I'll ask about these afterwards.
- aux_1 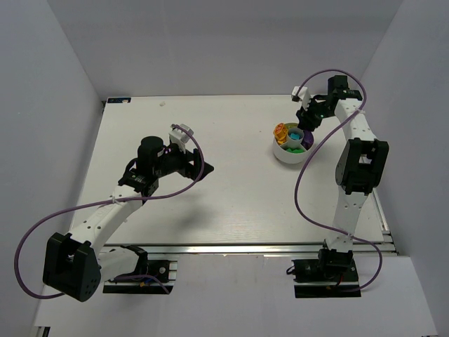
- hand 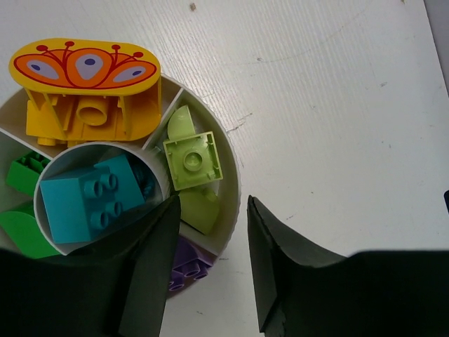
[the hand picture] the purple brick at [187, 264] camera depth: 6.0 inches
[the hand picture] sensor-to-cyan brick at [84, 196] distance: 5.0 inches
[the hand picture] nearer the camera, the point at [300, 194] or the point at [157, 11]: The point at [157, 11]
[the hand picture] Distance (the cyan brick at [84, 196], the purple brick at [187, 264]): 2.5 inches
